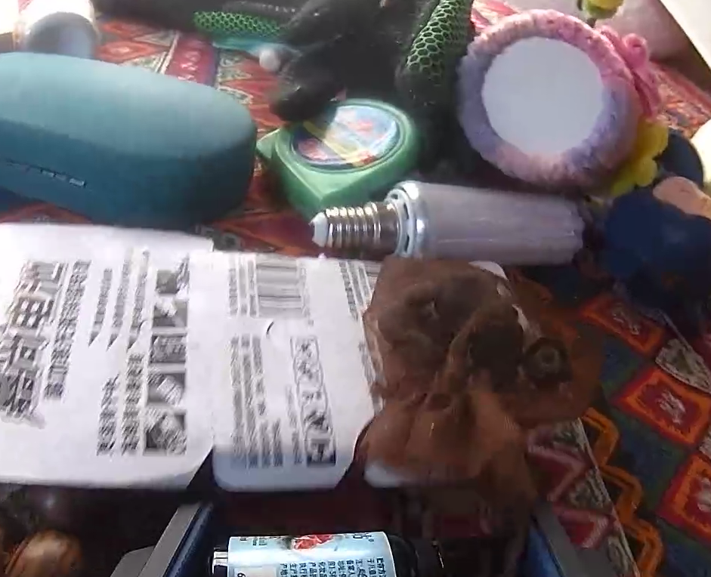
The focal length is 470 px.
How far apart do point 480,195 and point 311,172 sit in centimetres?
5.5

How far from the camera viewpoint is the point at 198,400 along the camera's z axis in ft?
0.332

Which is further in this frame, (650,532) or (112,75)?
(112,75)

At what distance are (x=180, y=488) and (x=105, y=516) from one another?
0.79 inches

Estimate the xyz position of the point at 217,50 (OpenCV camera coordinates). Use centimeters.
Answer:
(-8.1, -14.1, 26.2)

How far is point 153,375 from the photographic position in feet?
0.339

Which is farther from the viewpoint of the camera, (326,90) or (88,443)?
(326,90)

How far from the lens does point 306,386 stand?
0.108 metres

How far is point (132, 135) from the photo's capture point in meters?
0.146

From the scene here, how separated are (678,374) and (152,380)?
16.3cm

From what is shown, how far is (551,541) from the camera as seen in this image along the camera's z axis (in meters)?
0.082

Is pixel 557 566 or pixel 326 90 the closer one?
pixel 557 566

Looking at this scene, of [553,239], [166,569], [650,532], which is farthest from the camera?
[553,239]

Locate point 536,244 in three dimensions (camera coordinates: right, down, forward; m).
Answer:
(0.058, -0.015, 0.151)

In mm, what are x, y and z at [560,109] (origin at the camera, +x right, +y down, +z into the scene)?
(67, -61, 149)

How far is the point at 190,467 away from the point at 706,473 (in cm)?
14.6

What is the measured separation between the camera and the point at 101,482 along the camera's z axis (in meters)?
0.083

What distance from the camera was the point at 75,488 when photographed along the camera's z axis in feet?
0.272

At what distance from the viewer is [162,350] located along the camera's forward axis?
4.27 inches

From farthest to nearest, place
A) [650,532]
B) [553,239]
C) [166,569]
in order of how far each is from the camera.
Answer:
[553,239], [650,532], [166,569]

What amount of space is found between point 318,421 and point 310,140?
4.27 inches

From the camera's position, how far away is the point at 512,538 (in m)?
0.088
